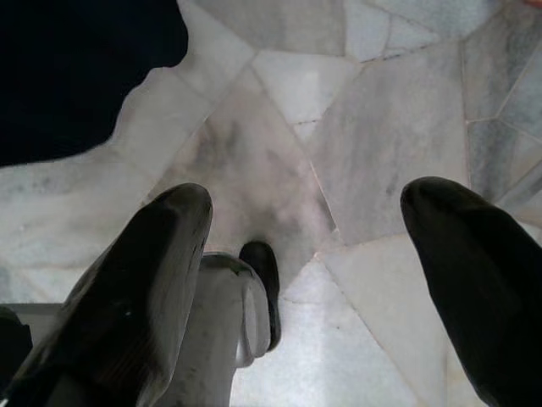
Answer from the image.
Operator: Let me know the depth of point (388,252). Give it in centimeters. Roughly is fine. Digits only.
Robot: 62
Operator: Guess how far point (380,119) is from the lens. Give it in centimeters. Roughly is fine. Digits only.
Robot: 62
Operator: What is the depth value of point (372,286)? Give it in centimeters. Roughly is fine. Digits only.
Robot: 62
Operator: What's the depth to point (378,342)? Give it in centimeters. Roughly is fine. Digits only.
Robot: 62
